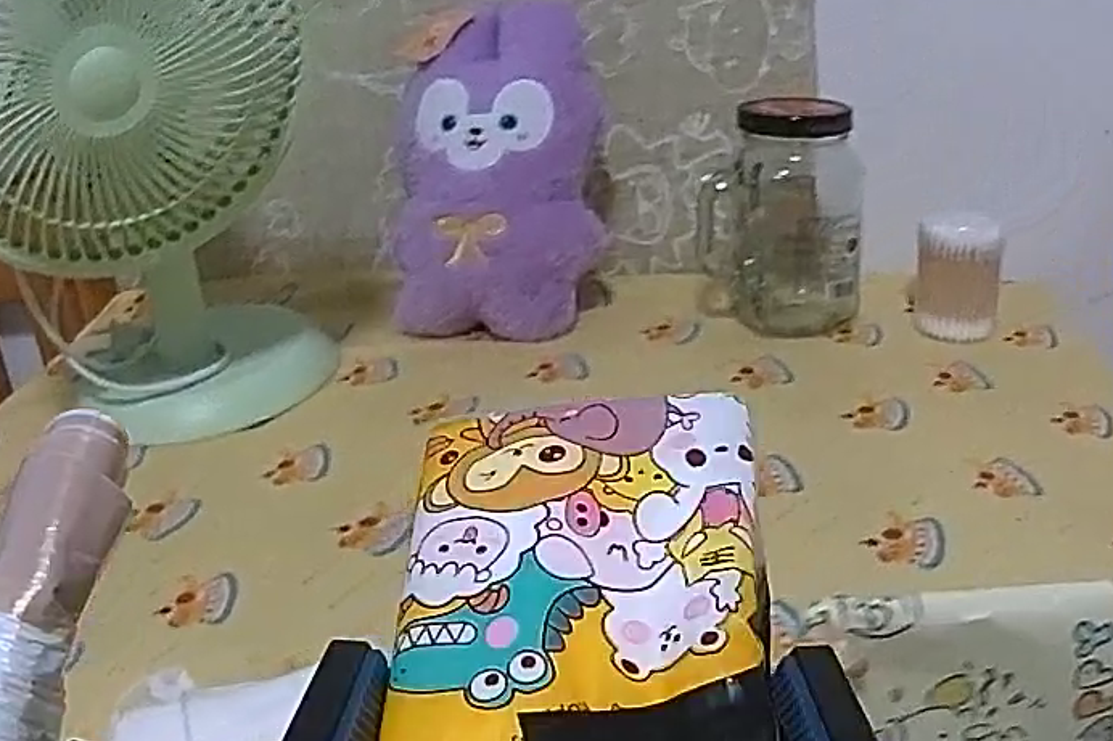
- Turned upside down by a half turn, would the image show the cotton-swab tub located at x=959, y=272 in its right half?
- no
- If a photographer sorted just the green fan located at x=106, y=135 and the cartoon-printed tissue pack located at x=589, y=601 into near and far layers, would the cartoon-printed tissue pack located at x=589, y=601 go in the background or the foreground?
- the foreground
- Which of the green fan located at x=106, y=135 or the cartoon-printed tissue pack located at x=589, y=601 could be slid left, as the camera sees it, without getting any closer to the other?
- the green fan
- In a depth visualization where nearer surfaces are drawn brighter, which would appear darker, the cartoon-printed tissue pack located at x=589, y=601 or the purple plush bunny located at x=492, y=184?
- the purple plush bunny
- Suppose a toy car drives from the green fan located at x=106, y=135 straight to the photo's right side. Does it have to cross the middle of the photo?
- yes
